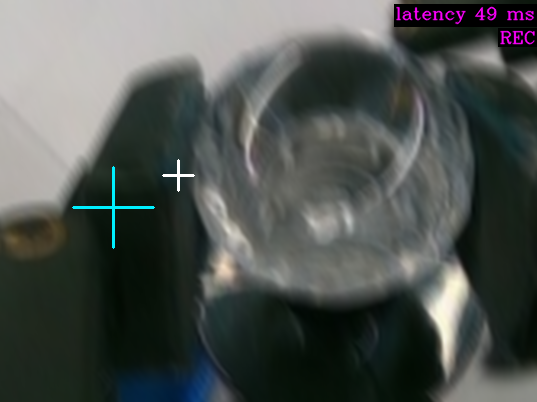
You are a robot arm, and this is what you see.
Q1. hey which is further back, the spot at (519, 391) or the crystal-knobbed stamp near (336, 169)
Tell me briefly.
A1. The spot at (519, 391) is further away.

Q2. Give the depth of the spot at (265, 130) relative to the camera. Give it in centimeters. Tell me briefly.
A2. The depth is 10.0 cm.

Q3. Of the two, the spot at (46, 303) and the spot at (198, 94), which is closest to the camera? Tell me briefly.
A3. The spot at (46, 303), I think.

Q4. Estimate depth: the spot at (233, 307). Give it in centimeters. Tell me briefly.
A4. Looks like 12.0 cm.

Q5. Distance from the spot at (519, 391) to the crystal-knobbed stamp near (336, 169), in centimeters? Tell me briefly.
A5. It's about 16.7 cm.

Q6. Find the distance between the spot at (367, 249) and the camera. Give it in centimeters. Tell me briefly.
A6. Depth: 9.2 cm.

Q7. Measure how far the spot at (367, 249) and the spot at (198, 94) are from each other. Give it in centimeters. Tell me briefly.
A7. Just about 3.7 cm.

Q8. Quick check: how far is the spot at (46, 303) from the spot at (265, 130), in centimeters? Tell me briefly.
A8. roughly 4.3 cm

